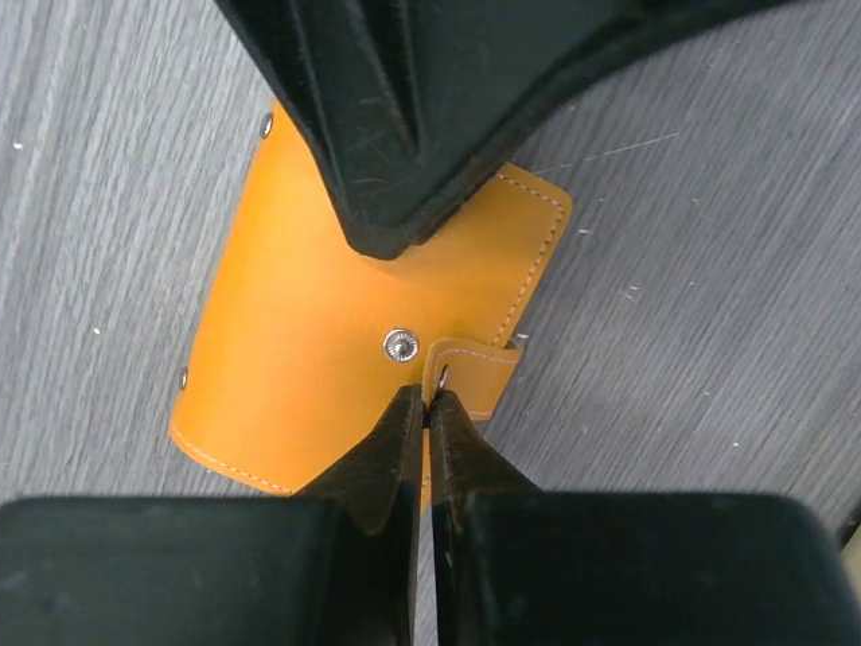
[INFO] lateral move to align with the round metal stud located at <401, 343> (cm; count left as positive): +0.5
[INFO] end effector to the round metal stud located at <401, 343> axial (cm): 0.9
